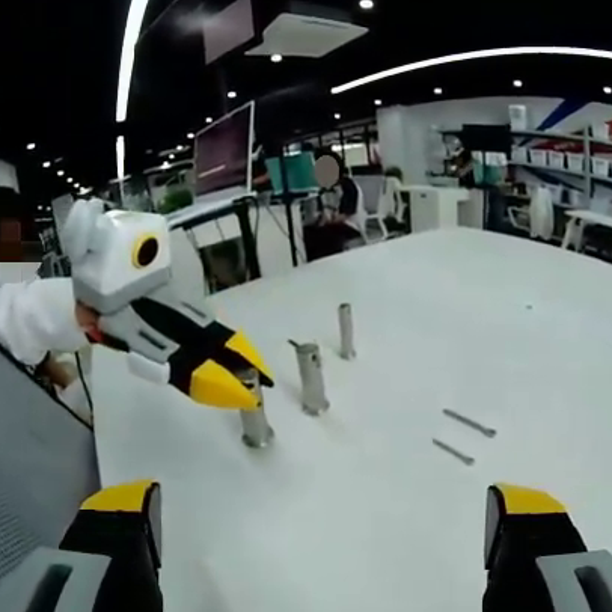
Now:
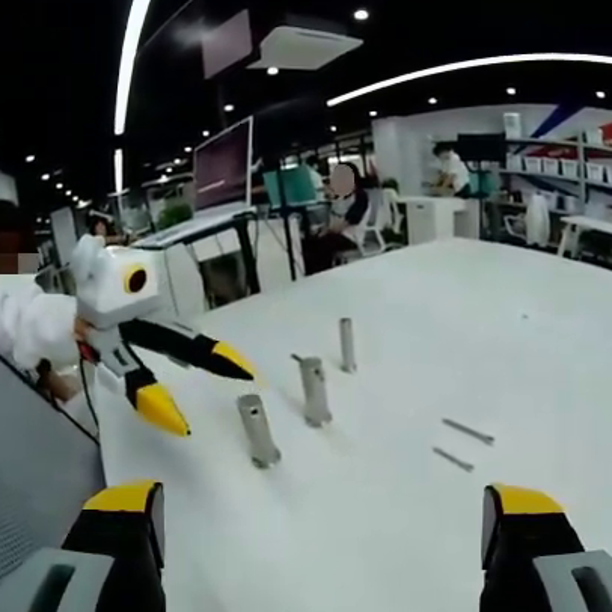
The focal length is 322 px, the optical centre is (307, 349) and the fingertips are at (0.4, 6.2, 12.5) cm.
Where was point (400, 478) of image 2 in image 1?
[398, 469]
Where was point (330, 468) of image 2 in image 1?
[328, 457]
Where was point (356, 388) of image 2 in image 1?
[354, 375]
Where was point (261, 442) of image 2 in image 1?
[258, 429]
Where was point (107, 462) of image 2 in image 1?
[100, 447]
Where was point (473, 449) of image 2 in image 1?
[474, 442]
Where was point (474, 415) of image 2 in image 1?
[475, 407]
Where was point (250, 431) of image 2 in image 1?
[247, 418]
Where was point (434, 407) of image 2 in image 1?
[435, 397]
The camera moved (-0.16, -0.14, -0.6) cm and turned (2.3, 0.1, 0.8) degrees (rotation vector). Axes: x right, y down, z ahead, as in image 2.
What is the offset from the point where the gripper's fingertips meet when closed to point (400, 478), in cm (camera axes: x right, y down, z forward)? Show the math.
In image 1: (398, 469)
Lens distortion: too large to triangulate
Depth by eye ≈ 22.7 cm
Right of the camera ≈ 7.1 cm
Down from the camera ≈ 10.0 cm
Offset = (right, down, depth) - fingertips = (7.1, 10.0, 22.7) - (0.4, 6.2, 12.5) = (6.7, 3.8, 10.2) cm
Is that point where the fingertips would close? no
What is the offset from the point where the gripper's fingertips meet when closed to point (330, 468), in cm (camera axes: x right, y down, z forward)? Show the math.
In image 1: (328, 457)
Lens distortion: small
Without the rotation = (328, 457) rotated by (-2.3, -0.1, -0.8) degrees = (329, 471)
Parallax in y = 471 - 468 = 3 px, too small to triangulate
Depth by eye ≈ 24.8 cm
Right of the camera ≈ 1.9 cm
Down from the camera ≈ 9.6 cm
Offset = (right, down, depth) - fingertips = (1.9, 9.6, 24.8) - (0.4, 6.2, 12.5) = (1.5, 3.4, 12.3) cm
Is that point where the fingertips would close? no
